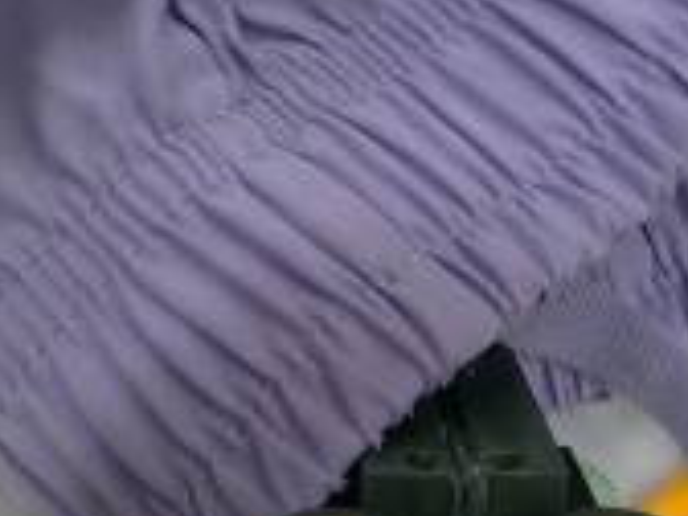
I'd like the distance from the camera to pixel [223, 198]. -> 2.8 in.
need distance pixel [198, 313] to pixel [440, 34] -> Approximately 1.3 in.
Less than 1 in from the camera: is that where pixel [198, 313] is? Reply YES or NO. -> NO
